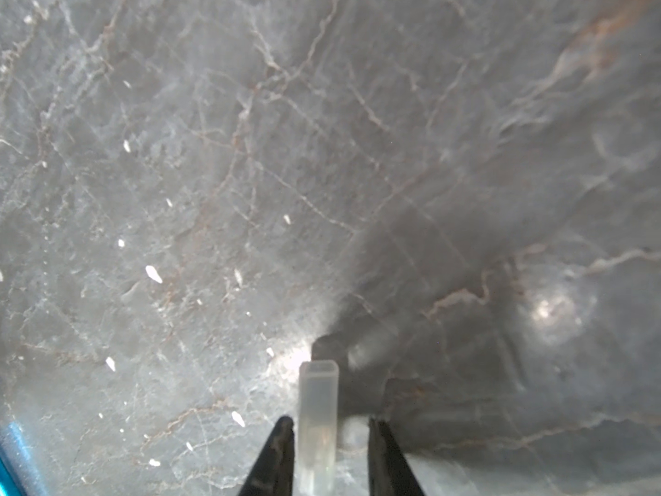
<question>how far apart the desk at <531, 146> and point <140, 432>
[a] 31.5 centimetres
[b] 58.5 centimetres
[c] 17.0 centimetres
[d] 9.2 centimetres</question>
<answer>[c] 17.0 centimetres</answer>
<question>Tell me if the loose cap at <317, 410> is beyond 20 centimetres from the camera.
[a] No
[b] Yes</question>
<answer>[a] No</answer>
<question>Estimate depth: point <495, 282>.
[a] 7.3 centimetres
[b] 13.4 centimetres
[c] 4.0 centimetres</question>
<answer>[a] 7.3 centimetres</answer>
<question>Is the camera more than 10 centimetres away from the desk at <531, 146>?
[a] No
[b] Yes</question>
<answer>[a] No</answer>
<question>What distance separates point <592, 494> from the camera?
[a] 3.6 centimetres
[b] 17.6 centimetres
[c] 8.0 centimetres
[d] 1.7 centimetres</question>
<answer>[c] 8.0 centimetres</answer>
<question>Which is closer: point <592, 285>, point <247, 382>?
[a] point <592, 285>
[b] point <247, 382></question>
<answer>[a] point <592, 285></answer>
